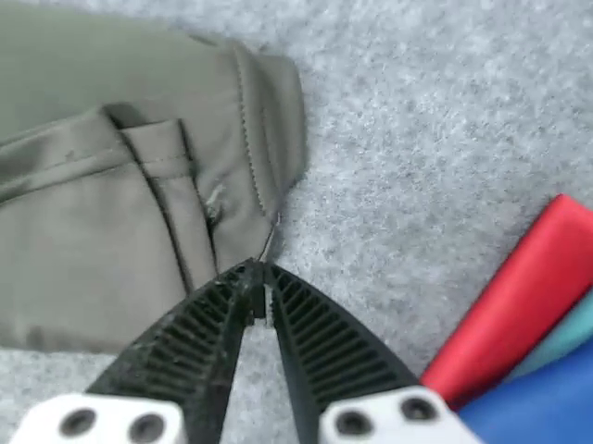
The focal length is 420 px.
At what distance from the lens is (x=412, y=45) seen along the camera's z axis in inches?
5.77

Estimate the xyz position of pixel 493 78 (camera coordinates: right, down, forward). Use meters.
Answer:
(0.072, -0.050, 0.151)

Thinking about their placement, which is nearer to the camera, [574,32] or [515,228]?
[574,32]

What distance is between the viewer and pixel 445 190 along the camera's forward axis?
164 mm

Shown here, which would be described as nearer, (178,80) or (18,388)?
(178,80)

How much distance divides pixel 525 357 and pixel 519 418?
0.039 m

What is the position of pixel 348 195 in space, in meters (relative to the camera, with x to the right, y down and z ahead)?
(0.023, -0.008, 0.164)

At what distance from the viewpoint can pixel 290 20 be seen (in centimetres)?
14.3

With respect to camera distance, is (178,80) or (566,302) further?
(566,302)

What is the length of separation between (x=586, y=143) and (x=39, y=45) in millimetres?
201

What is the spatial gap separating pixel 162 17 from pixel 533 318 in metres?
0.179

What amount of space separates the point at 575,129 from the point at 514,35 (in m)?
0.043

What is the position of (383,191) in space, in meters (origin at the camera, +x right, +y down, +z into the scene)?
(0.036, -0.010, 0.164)

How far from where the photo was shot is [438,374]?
18.1cm

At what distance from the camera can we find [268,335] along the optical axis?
184 millimetres

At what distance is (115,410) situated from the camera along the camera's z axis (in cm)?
7.4

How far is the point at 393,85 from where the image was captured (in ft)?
0.495

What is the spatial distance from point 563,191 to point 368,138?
3.19 inches

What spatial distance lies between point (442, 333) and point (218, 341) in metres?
0.124

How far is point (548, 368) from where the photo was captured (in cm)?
14.8

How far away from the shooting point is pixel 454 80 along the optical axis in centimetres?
15.1
